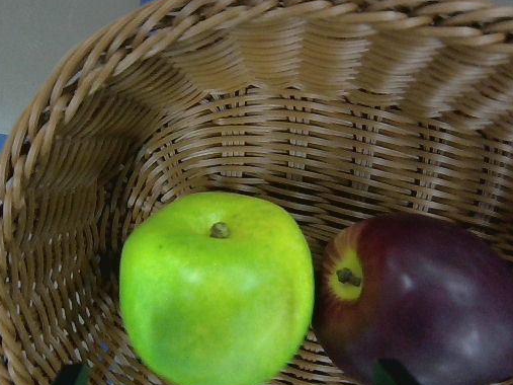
(1) sideways and vertical correction to aim the gripper at the maroon apple located at (414, 291)? (Unit: centimetres) Reply in plain English.
Solution: The offset is 7.5 cm right and 2.0 cm up.
(2) Give the horizontal offset in the image from the fingertips to the green apple located at (191, 334). (Unit: centimetres) Reply in plain English.
Solution: Something like 1.2 cm left.
(3) In the gripper's frame of reference, is the green apple located at (191, 334) up or down from the jaws' axis, and how much? (Unit: centimetres) Reply in plain English.
Solution: Go 0.5 cm up.
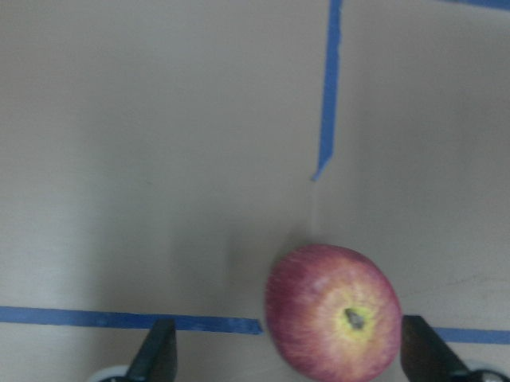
(4) Give the horizontal offset in the image from the fingertips to the red apple located at (333, 313). (Unit: centimetres) Reply in plain English.
Solution: Something like 2.6 cm right.
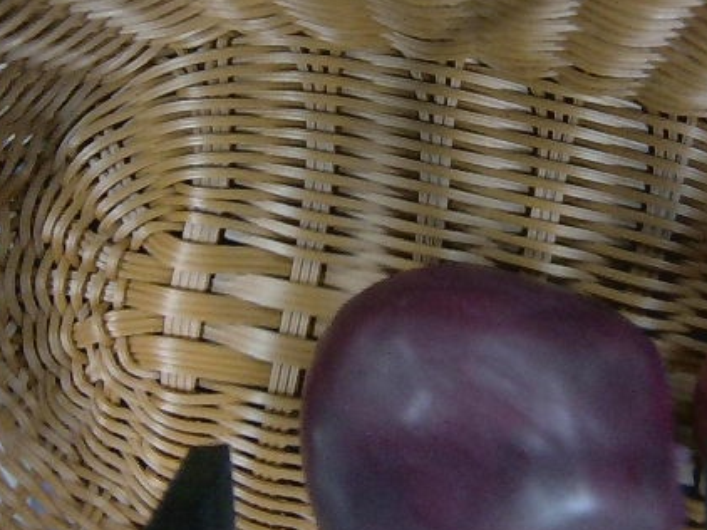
(5) Give the horizontal offset in the image from the fingertips to the maroon apple located at (488, 450). (Unit: centimetres) Reply in plain English.
Solution: Something like 0.6 cm right.
